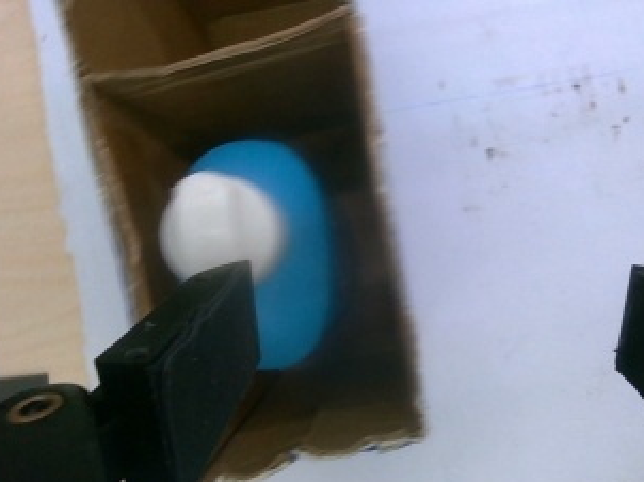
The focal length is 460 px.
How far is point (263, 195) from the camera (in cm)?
13.6
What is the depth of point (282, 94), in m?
0.215
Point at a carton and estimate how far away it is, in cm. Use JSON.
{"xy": [212, 71], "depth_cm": 16.7}
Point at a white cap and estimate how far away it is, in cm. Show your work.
Location: (222, 225)
Opposite edges: (160, 224), (282, 227)
Size in the image = √((282 - 160)² + (227 - 224)²) = 122 px
Real size ≈ 3.3 cm
Depth = focal length × real size / size in the image = 460 × 3.3 / 122 = 12.4 cm
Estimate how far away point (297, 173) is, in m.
0.158
